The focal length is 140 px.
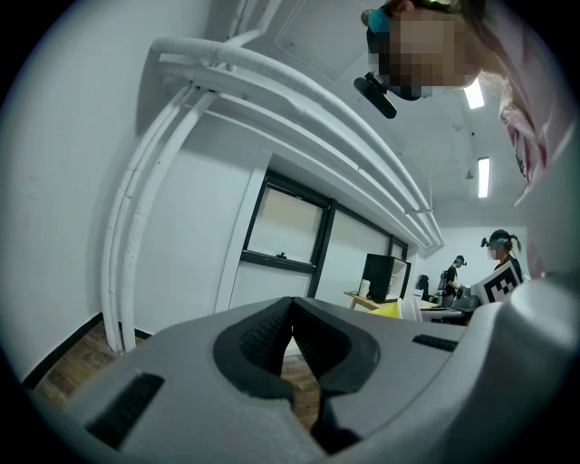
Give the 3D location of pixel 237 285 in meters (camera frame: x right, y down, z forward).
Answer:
(-0.498, 0.531, 1.218)

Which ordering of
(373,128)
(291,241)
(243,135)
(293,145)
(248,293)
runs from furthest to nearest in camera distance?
(373,128)
(291,241)
(248,293)
(293,145)
(243,135)

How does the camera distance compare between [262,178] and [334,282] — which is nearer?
[262,178]

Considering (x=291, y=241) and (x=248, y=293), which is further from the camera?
(x=291, y=241)

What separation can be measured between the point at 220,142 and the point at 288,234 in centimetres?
106.2

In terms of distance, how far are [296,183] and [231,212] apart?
2.723ft

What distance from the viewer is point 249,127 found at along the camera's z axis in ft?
3.179

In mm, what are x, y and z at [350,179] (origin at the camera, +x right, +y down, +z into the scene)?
(694, -586, 1447)

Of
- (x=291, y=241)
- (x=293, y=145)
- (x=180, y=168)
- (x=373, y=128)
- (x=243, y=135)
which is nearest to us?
(x=180, y=168)

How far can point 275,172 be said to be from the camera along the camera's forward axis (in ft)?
4.457

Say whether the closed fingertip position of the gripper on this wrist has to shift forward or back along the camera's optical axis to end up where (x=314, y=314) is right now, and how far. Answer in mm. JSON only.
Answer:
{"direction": "back", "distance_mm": 28}

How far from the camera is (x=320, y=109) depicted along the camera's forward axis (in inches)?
31.39

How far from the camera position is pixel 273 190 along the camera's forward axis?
4.582 feet

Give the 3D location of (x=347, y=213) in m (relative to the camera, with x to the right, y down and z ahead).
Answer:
(0.799, -0.241, 1.806)

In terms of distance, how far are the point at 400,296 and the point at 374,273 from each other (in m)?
0.498

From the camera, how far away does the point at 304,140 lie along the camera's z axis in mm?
1116

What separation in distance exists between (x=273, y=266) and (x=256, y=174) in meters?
0.877

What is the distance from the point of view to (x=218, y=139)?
2.855ft

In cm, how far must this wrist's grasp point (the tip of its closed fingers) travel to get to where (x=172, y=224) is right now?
102.5

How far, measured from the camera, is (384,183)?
4.255 feet

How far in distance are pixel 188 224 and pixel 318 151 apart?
127.7 centimetres

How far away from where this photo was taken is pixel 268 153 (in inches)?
41.04

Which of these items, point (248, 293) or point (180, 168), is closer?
point (180, 168)

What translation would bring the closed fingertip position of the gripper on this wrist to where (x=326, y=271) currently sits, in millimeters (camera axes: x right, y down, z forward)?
(458, 462, 1552)

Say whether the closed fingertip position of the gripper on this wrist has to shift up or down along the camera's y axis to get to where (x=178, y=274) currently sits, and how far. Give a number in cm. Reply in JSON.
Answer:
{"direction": "down", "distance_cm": 24.5}

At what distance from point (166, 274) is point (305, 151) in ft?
5.002

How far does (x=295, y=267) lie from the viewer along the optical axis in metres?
1.453
